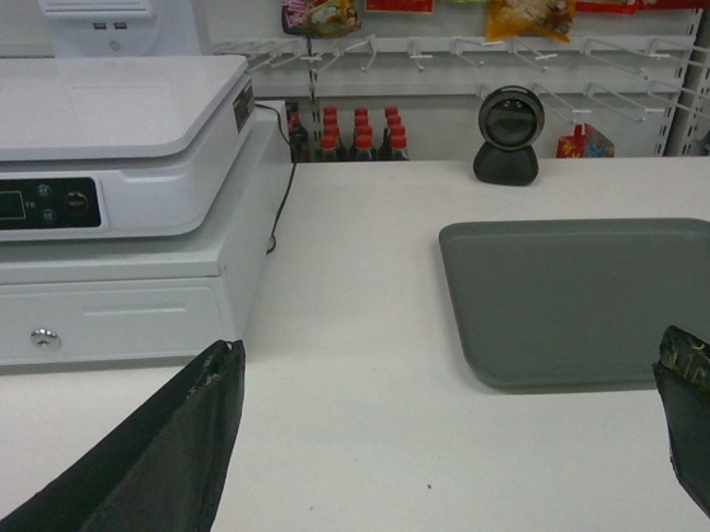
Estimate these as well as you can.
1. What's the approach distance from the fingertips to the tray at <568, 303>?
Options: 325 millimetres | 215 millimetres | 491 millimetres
325 millimetres
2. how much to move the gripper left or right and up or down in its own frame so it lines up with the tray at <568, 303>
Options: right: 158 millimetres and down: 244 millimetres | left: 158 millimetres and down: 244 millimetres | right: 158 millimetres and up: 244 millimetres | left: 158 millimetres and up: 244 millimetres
right: 158 millimetres and down: 244 millimetres
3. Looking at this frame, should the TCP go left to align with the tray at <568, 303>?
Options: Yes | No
No
